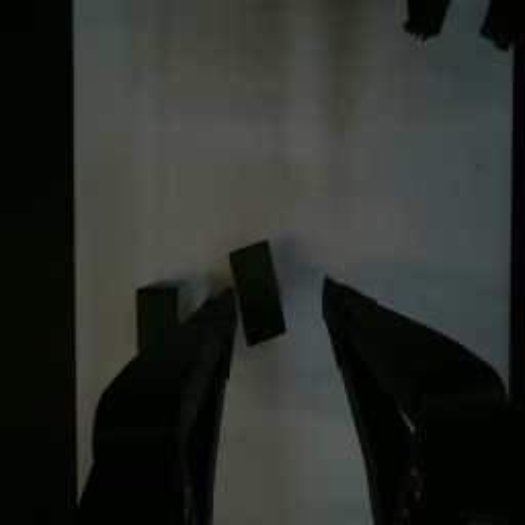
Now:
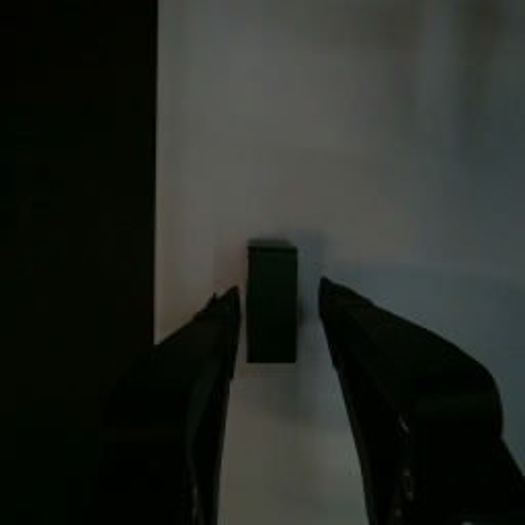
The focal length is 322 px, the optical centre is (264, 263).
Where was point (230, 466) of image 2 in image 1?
hidden
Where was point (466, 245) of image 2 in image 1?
[358, 269]
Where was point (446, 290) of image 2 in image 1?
hidden
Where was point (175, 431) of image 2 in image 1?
on the gripper
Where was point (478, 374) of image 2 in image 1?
on the gripper
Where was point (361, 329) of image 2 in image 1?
on the gripper
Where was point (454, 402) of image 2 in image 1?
on the gripper
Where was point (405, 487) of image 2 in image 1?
on the gripper
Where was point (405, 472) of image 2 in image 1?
on the gripper
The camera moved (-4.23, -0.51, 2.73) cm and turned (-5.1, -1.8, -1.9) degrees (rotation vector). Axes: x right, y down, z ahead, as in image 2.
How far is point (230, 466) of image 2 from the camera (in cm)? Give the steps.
Same point in image 1: hidden, so can't triangulate
Estimated depth ≈ 17.4 cm
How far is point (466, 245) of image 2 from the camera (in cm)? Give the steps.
Same point in image 1: (358, 269)
Lens distortion: small
With the camera's turn undone = (358, 269) rotated by (5.1, 1.8, 1.9) degrees = (370, 244)
Shift in x = 370 - 466 = -96 px
Pixels from centre = 370 - 264 = 106 px
Depth = (focal length * move right - pixels from centre * move ahead) / shift = (322 * (-4.23) - 106 * 2.73) / (-96) = (-1362.06 - 289.38) / (-96) = -1651.44 / (-96) = 17.2 cm
